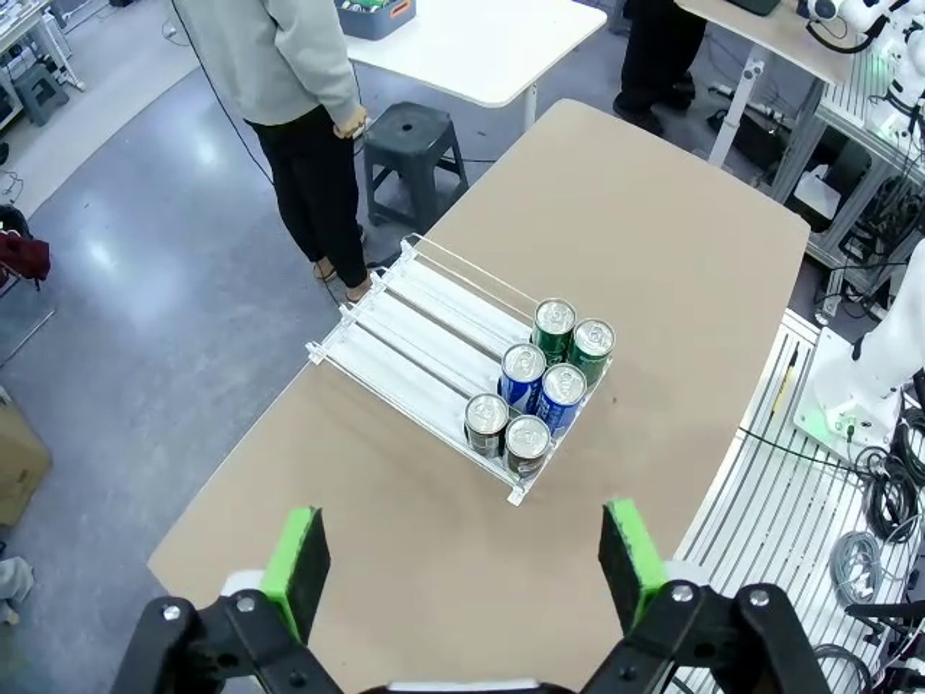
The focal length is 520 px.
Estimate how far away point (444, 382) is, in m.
0.746
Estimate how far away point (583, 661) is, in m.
0.574
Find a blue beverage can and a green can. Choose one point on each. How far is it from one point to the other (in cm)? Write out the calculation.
Blue beverage can: pixel (564, 382), depth ≈ 59.1 cm
Green can: pixel (554, 321), depth ≈ 62.8 cm
Gap across the image ≈ 7.2 cm
Depth gap = 62.8 - 59.1 = 3.7 cm
Total distance = √(gap across the image² + depth gap²) = √(7.2² + 3.7²) = 8.1 cm
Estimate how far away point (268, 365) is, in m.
1.774
